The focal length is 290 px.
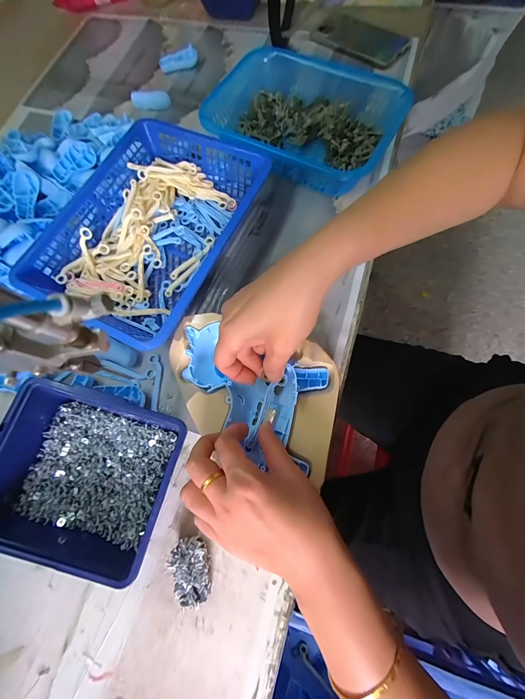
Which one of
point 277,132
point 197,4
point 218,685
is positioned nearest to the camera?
point 218,685

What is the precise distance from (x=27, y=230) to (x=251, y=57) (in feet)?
1.317

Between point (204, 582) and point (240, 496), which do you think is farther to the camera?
point (204, 582)

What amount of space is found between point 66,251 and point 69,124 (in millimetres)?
280

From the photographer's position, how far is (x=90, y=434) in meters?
0.307

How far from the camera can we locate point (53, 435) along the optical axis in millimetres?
297

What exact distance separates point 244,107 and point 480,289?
1.073 m

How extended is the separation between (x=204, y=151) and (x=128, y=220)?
143 mm

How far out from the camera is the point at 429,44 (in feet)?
2.852

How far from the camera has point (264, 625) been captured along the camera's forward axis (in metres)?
0.270

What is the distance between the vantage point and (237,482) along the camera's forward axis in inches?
8.29

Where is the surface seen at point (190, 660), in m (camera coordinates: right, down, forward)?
(-0.067, 0.287, 0.265)

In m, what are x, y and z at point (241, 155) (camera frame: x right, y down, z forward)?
(-0.027, -0.253, 0.375)

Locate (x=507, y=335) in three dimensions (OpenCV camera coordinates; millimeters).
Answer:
(861, -51, 1010)

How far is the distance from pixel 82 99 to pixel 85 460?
619 mm

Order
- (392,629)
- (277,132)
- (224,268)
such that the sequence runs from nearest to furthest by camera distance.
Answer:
1. (392,629)
2. (224,268)
3. (277,132)

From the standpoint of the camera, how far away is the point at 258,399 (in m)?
0.308

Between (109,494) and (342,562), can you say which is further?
(109,494)

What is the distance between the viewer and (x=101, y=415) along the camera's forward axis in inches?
12.17

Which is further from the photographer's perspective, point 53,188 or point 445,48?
point 445,48

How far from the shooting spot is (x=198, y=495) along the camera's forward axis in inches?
8.79

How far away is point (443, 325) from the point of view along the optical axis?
1.055 meters

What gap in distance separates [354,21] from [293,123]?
0.976 ft
